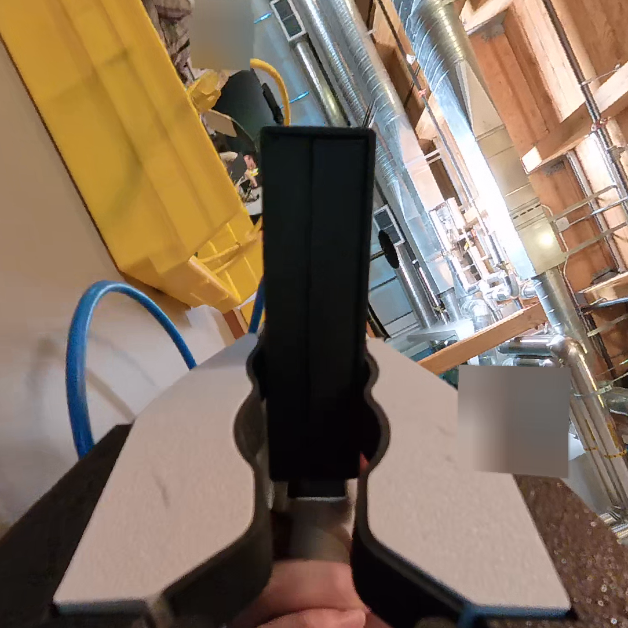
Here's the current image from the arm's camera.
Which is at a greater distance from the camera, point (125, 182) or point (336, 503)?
That would be point (125, 182).

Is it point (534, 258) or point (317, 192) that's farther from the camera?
Looks like point (534, 258).

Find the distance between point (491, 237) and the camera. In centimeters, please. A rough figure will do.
Roughly 432 cm.

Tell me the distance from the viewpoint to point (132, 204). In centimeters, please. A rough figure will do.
35 cm.

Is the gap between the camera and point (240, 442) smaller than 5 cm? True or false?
False.

